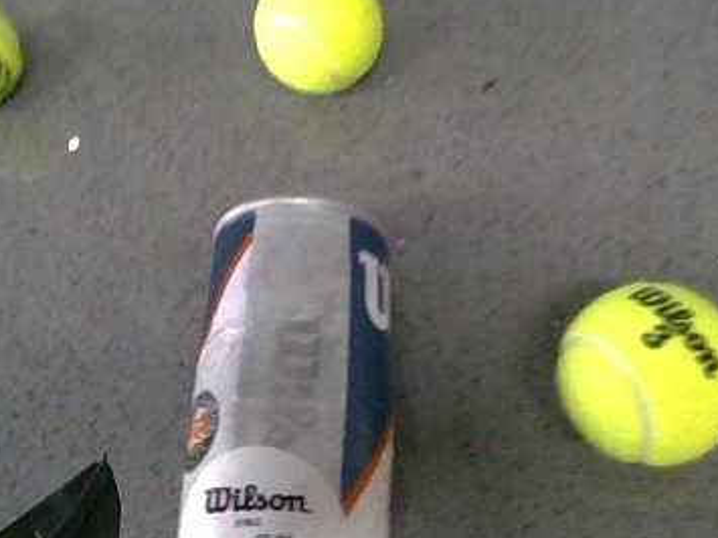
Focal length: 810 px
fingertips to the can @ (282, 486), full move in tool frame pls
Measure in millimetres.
Left: 38 mm; down: 110 mm; forward: 121 mm
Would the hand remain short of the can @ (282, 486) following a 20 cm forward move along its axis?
No
